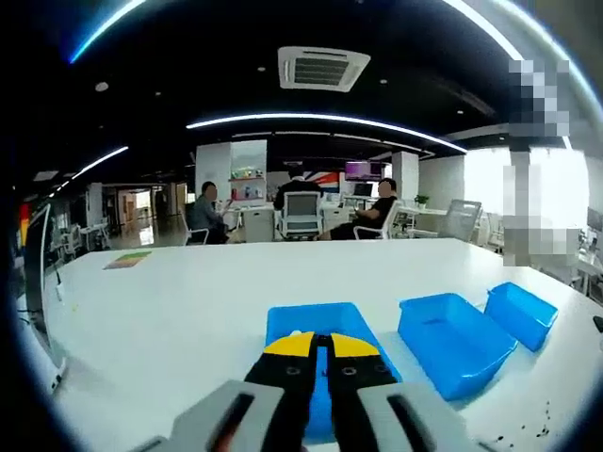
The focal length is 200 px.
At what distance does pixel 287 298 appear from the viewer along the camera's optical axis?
404 mm

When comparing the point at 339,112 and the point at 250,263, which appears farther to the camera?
the point at 339,112

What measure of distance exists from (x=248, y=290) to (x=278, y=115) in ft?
11.423

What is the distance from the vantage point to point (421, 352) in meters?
0.212

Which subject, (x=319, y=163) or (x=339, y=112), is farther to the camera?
(x=319, y=163)

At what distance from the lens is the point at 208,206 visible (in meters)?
2.270

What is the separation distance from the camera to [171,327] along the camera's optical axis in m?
0.263

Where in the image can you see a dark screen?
[33, 273]

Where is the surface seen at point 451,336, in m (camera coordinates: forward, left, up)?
(0.247, -0.222, -0.152)

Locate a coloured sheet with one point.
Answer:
(127, 259)

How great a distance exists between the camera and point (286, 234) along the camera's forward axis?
2428 millimetres

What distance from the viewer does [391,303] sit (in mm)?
377

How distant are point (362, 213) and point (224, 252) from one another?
1672mm

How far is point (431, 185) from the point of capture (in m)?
4.566

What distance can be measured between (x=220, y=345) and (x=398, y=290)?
385mm

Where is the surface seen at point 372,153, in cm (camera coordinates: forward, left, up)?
(470.3, -145.5, 236.1)

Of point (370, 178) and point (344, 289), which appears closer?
point (344, 289)

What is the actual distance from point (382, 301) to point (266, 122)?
4.147m

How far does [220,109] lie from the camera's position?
7.983 ft
